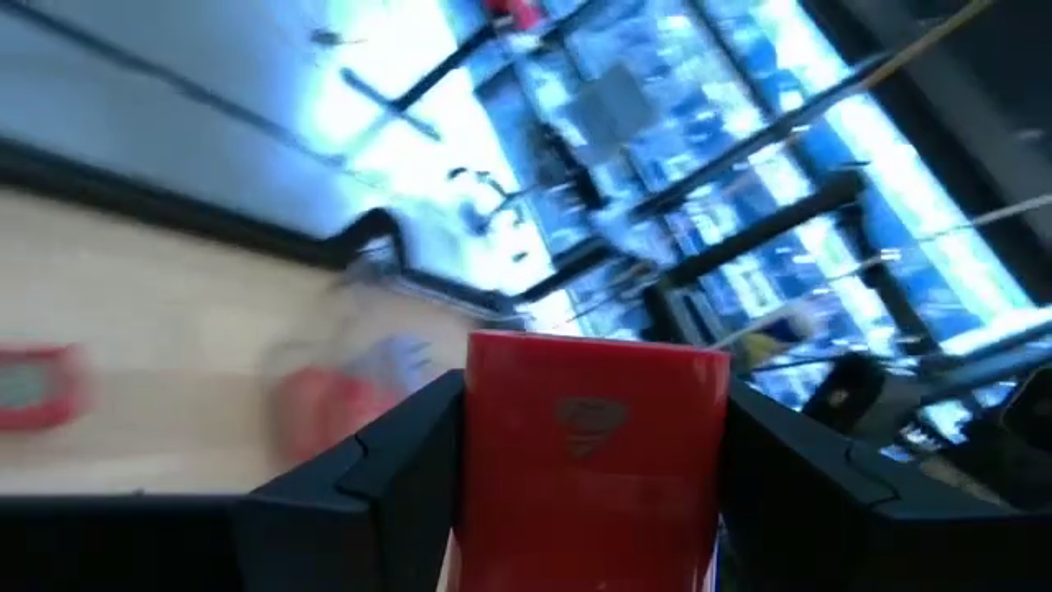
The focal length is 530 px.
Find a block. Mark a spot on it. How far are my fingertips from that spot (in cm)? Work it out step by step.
Where the fingertips would meet: pixel (580, 394), depth: about 11.0 cm
Block: pixel (595, 444), depth: about 8.7 cm
Ahead = object depth - fingertip depth = 8.7 - 11.0 = -2.3 cm
Right of the fingertips: about 0.0 cm
Down from the fingertips: about 0.4 cm
Distance = sqrt(ahead^2 + right^2 + down^2) = sqrt((-2.3)^2 + 0.0^2 + 0.4^2) = 2.3 cm
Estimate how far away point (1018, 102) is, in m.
2.512
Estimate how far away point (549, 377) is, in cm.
8.8
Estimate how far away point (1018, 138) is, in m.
2.487
